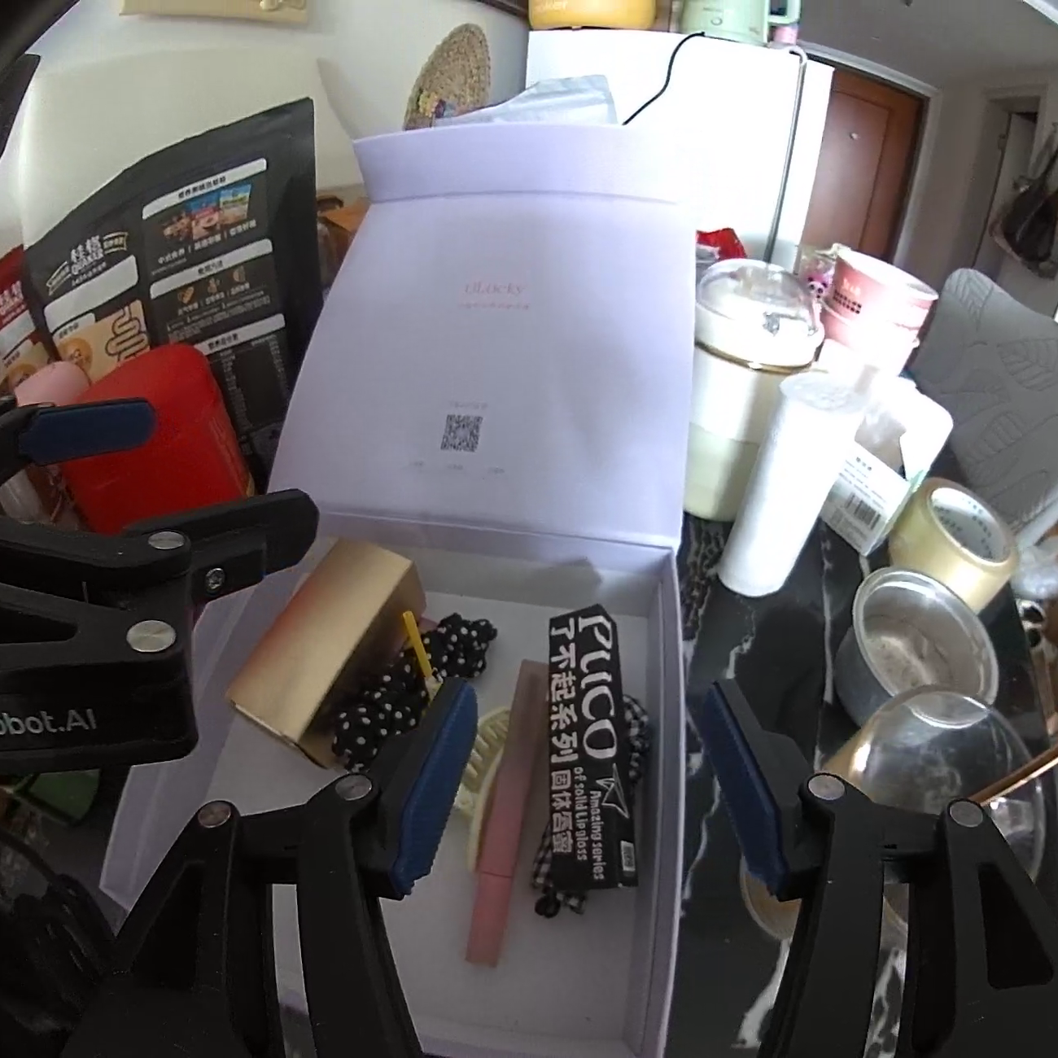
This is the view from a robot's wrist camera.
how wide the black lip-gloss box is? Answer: 3.0 cm
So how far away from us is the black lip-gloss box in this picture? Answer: 15.1 cm
